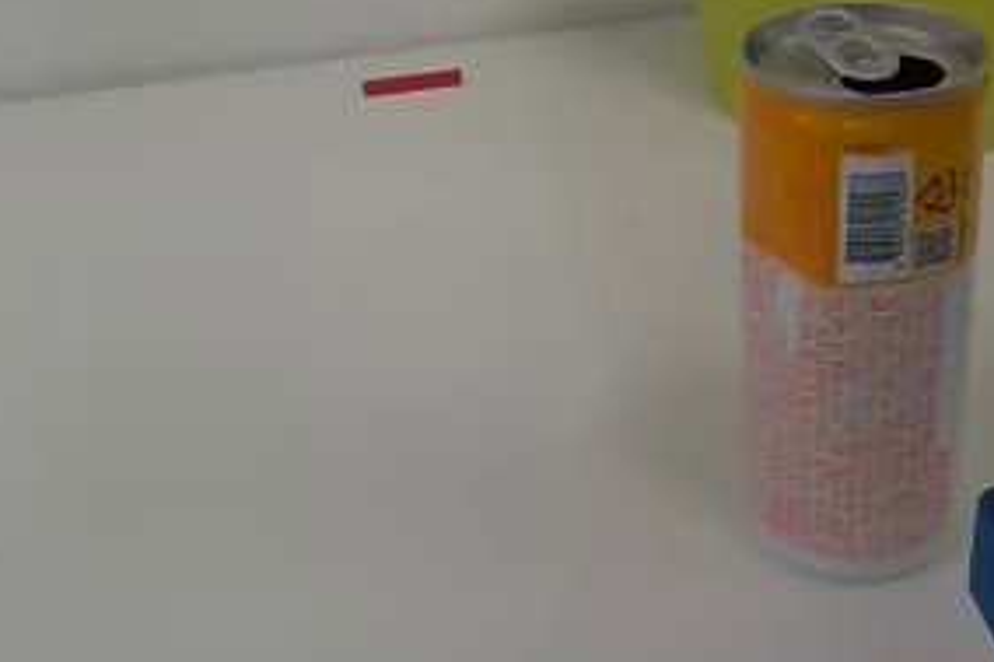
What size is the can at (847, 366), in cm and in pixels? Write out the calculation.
Actual size ≈ 13.6 cm
Edge pixels: (835, 570), (869, 4)
Size in pixels = √((869 − 835)² + (570 − 4)²) = 567 px
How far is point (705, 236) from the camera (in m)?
0.493
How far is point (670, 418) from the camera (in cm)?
40.3
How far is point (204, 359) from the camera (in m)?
0.456
